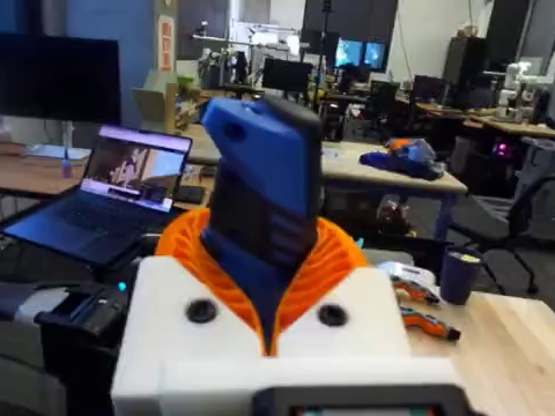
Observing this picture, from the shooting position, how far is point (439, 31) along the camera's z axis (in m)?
6.053

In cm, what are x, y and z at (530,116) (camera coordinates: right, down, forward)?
(281.2, -102.9, 481.3)

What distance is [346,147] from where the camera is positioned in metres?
3.038

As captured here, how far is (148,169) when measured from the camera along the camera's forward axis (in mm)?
1110

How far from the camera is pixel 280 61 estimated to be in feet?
16.194

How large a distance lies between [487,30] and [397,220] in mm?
4525

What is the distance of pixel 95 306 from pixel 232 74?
484.5 cm

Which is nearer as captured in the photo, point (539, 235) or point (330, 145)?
point (330, 145)

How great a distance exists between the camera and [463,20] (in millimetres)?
6012

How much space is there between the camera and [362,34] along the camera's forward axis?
5.946 metres

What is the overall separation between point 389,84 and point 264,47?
6.079 ft

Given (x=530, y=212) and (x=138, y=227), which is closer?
(x=138, y=227)

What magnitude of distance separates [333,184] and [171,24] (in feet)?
9.092

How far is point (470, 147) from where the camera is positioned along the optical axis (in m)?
4.947

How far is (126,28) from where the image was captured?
3.537 m

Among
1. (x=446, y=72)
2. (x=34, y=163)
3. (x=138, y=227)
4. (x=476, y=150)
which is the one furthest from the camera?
(x=446, y=72)

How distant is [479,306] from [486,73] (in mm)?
5676

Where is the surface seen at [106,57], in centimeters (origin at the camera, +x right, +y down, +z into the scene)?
(-70.1, -62.1, 170.0)

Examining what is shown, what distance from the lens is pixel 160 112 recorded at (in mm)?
2513

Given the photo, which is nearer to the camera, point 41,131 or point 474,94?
point 41,131

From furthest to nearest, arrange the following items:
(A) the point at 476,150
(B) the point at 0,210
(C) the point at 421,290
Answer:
(A) the point at 476,150, (B) the point at 0,210, (C) the point at 421,290

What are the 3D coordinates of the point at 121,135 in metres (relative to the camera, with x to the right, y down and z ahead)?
(-0.431, -0.201, 1.152)

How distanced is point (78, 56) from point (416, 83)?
5216mm
